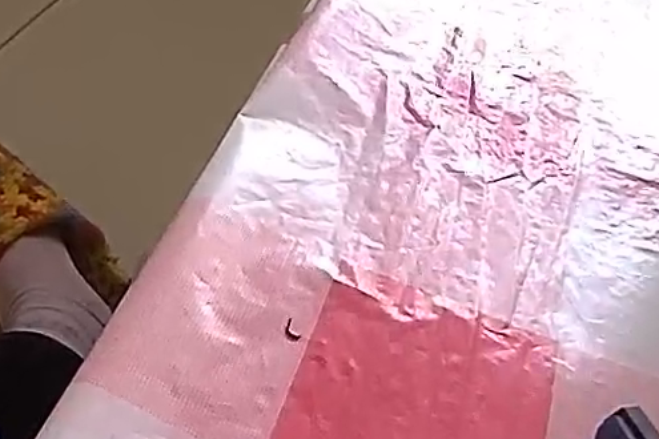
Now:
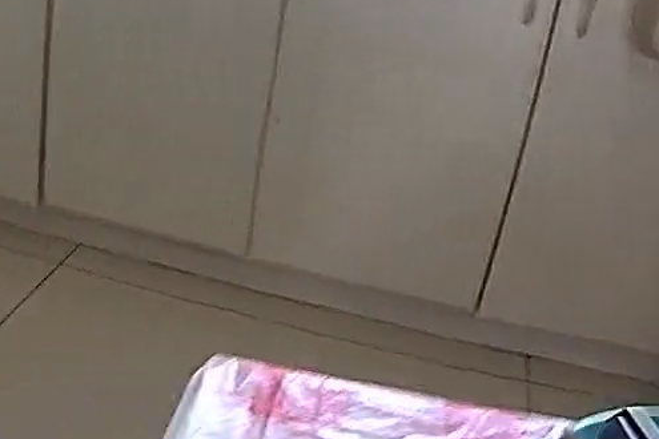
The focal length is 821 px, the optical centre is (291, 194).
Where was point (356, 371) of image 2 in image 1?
hidden
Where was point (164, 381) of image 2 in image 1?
out of view
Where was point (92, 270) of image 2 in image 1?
out of view
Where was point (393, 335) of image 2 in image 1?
out of view
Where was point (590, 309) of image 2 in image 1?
out of view
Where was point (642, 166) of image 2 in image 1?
out of view
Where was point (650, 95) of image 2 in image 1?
out of view
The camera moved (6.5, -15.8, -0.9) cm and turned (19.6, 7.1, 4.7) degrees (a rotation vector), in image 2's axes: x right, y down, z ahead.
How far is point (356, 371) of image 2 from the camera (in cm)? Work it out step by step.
Same point in image 1: hidden, so can't triangulate
Depth by eye ≈ 120.8 cm
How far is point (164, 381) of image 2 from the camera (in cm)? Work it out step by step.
Same point in image 1: out of view, so can't triangulate
Depth by eye ≈ 113.5 cm
